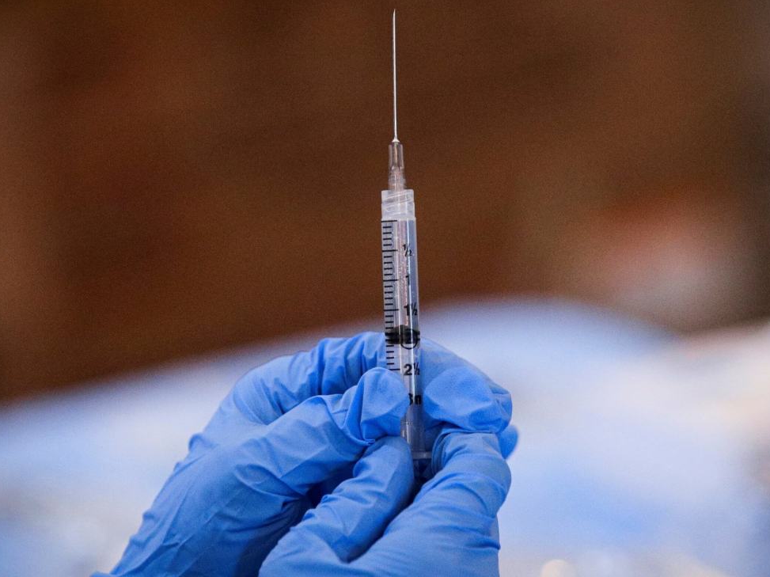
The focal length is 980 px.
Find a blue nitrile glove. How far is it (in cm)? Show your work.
Location: (407, 532)
Endpoints: (263, 563), (508, 482)
Apparent size = √((508 − 263)² + (563 − 482)²) = 258 px
Real size ≈ 6.4 cm
Distance from the camera = focal length × real size ÷ apparent size = 980 × 6.4 ÷ 258 = 24.3 cm
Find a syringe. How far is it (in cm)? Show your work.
Location: (403, 285)
Endpoints: (392, 15), (415, 475)
Apparent size = √((415 − 392)² + (475 − 15)²) = 461 px
Real size ≈ 12.6 cm
Distance from the camera = focal length × real size ÷ apparent size = 980 × 12.6 ÷ 461 = 26.8 cm
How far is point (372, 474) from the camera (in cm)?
25.0
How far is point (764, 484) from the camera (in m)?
0.36
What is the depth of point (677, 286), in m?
0.37
